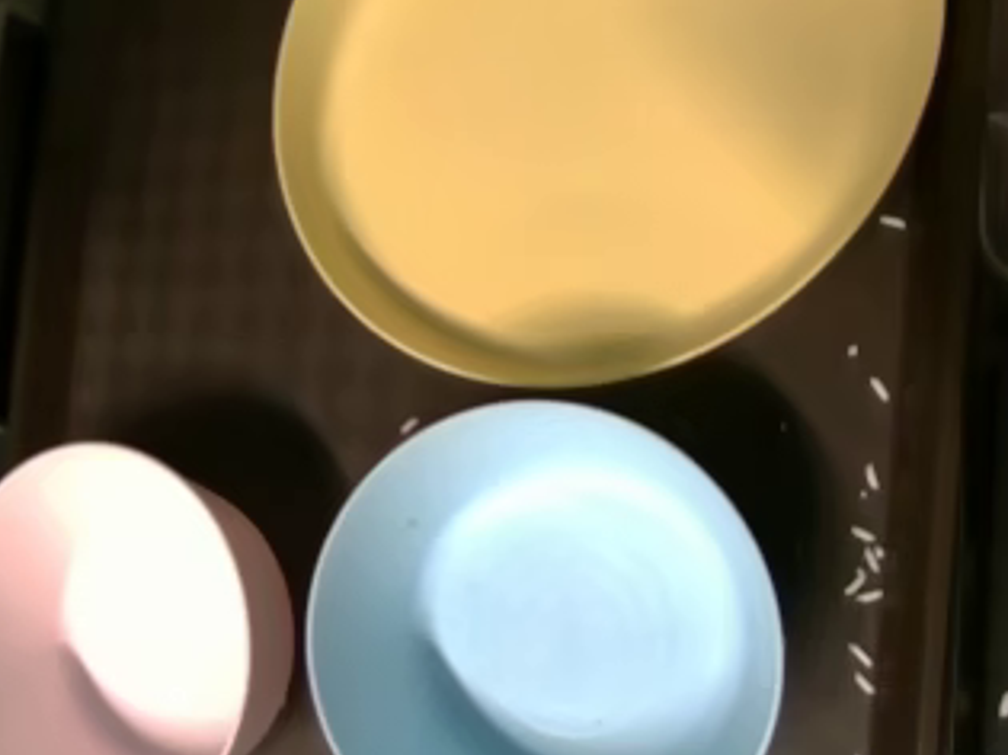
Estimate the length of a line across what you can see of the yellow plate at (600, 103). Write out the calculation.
Real span ≈ 17.5 cm
Opposite edges: (280, 155), (900, 155)
Apparent span = 900 - 280 = 620 px
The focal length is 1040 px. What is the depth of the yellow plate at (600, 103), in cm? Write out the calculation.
Distance = focal length * real span / apparent span = 1040 * 17.5 / 620 = 29.4 cm
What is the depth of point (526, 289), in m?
0.304
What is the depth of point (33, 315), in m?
0.379
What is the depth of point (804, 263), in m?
0.263
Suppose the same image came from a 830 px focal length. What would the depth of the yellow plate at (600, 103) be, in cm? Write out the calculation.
Distance = focal length * real span / apparent span = 830 * 17.5 / 620 = 23.4 cm
